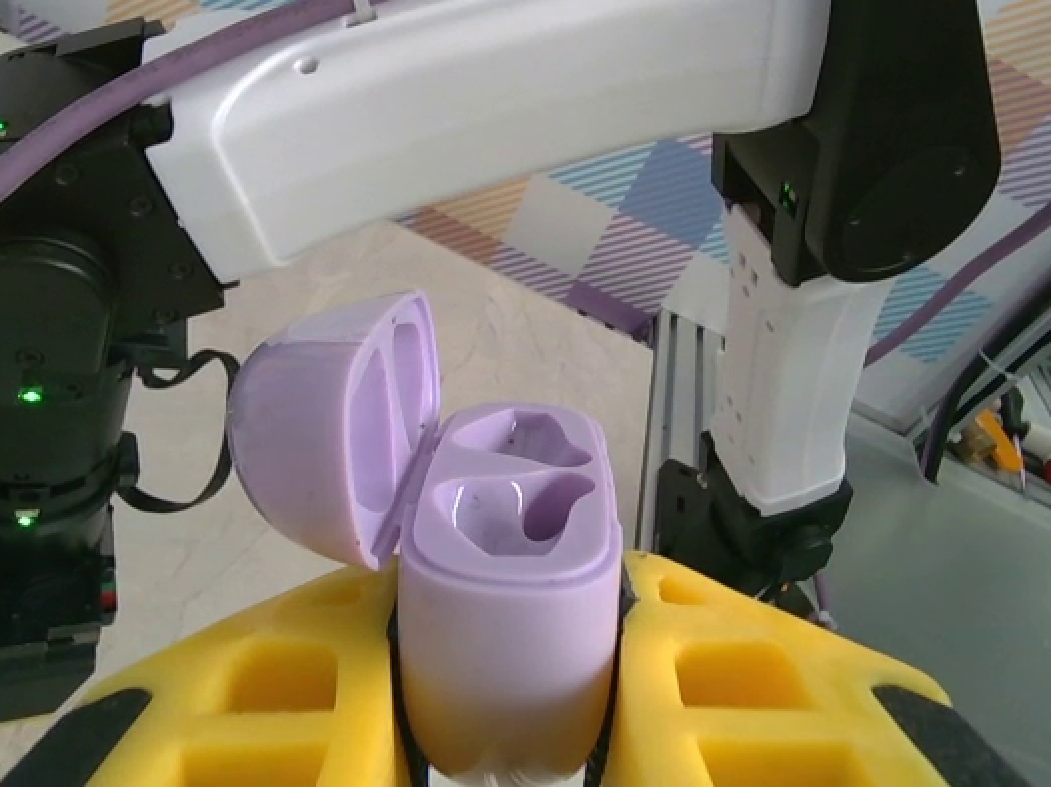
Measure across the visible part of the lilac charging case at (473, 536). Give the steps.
True span ≈ 4.6 cm
Endpoints: (322, 314), (602, 723)
Span in pixels = √((602 − 322)² + (723 − 314)²) = 496 px
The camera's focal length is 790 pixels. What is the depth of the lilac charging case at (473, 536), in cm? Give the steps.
Depth = focal length × true span / span in pixels = 790 × 4.6 / 496 = 7.3 cm
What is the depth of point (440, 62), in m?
0.196
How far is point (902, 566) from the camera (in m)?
0.650
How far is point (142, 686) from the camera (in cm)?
6.1
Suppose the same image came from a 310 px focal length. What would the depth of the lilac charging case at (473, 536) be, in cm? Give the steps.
Depth = focal length × true span / span in pixels = 310 × 4.6 / 496 = 2.9 cm
